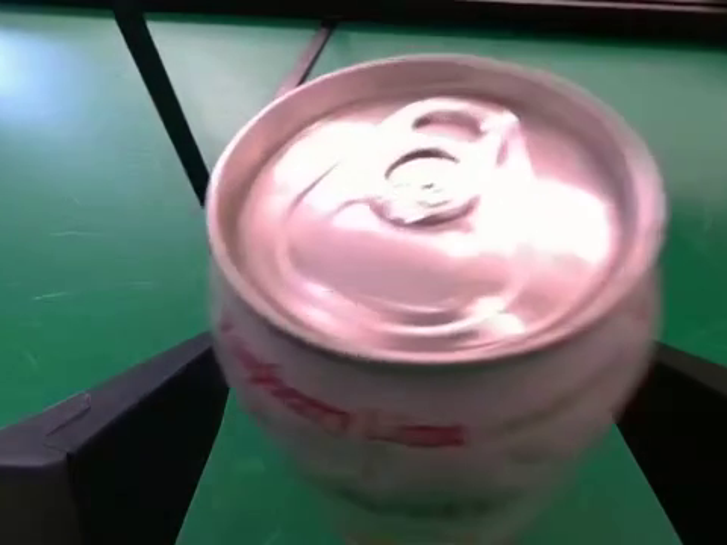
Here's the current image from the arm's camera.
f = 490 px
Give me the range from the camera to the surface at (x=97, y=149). Around 280 millimeters.
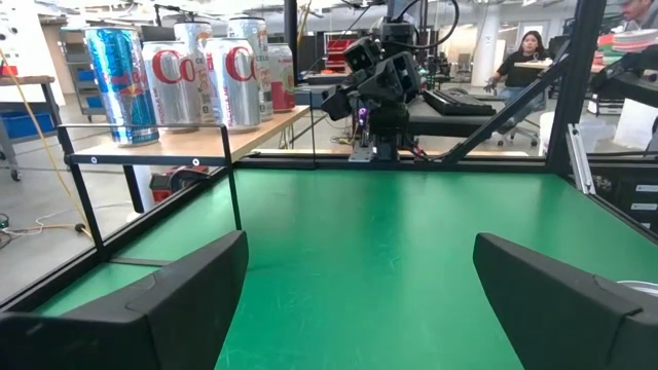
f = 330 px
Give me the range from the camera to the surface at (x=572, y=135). Around 640 millimeters.
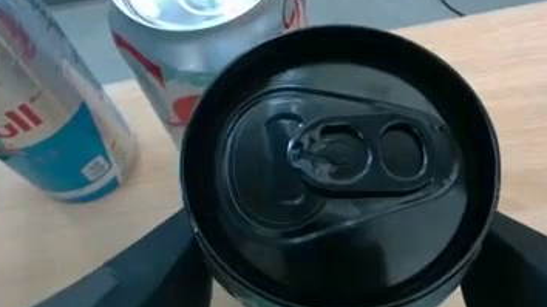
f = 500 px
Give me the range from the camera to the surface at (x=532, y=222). Around 231 millimeters.
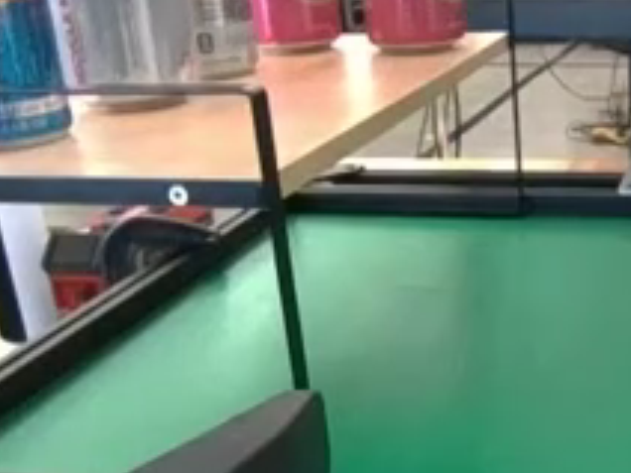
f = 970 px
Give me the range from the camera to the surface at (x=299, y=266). Around 703 millimeters.
